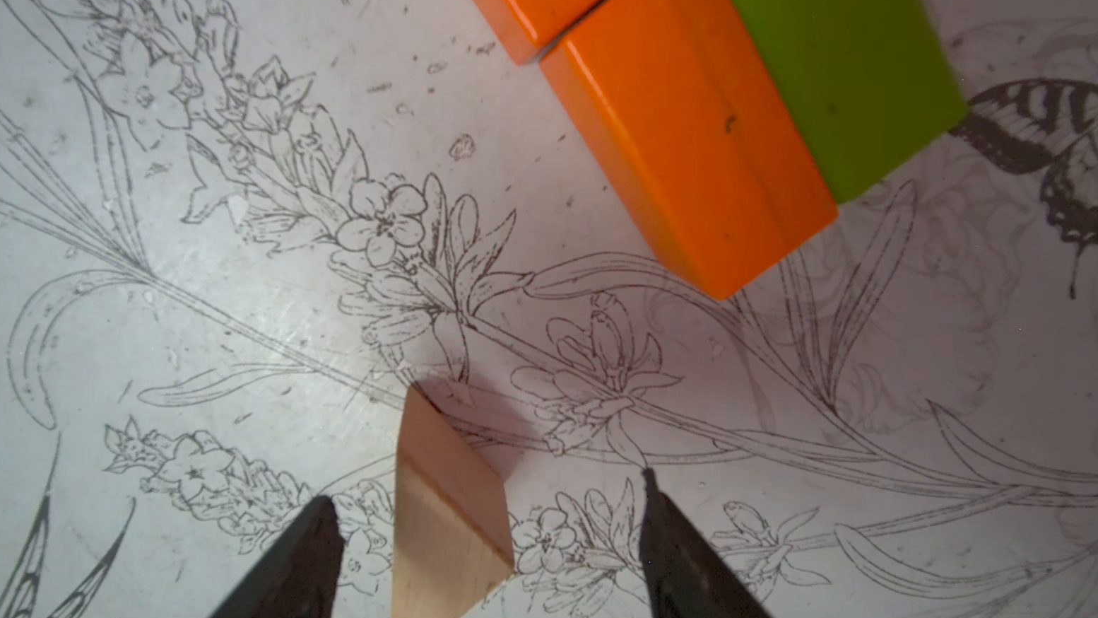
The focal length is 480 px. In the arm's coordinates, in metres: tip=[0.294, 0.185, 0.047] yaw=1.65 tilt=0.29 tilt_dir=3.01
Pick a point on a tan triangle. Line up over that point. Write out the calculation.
Tan triangle: at (446, 543)
Going straight down, the gripper lands at: (483, 415)
Gap right in the image ≈ -0.010 m
Gap up in the image ≈ -0.013 m
Image right, in the arm's axes = (cos(yaw), sin(yaw)) = (cos(1.65), sin(1.65)) = (-0.079, 0.997)
Image up, in the arm's axes = (-sin(yaw), cos(yaw)) = (-0.997, -0.079)
Move = gap right · image right + gap up · image up = -0.010 · (-0.079, 0.997) + (-0.013) · (-0.997, -0.079) = (0.014, -0.009) m
Goal = tip + move = (0.294, 0.185) + (0.014, -0.009) = (0.308, 0.176) m
Length of the move = √(0.014² + (-0.009)²) = 0.017 m
Lined up already (within 0.02 m)? 0.017 < 0.02, so yes
